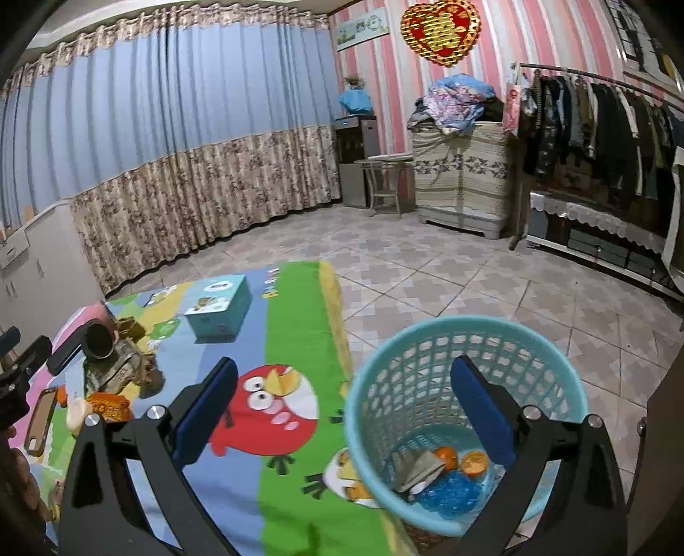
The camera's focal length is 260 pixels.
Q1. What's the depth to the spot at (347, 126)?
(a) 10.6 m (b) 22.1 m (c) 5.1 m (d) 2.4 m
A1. (d)

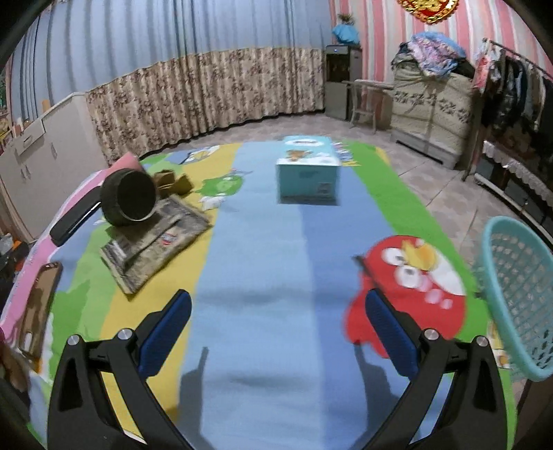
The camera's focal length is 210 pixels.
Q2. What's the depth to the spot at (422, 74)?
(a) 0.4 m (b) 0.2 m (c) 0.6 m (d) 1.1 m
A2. (d)

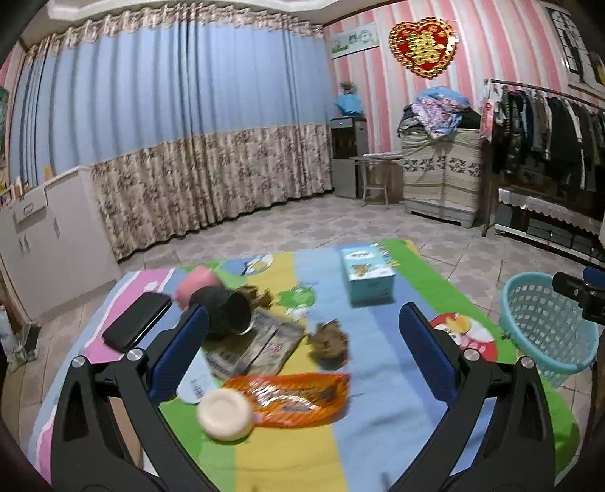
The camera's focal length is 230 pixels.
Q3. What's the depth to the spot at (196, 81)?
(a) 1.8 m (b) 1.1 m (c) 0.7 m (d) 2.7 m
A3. (a)

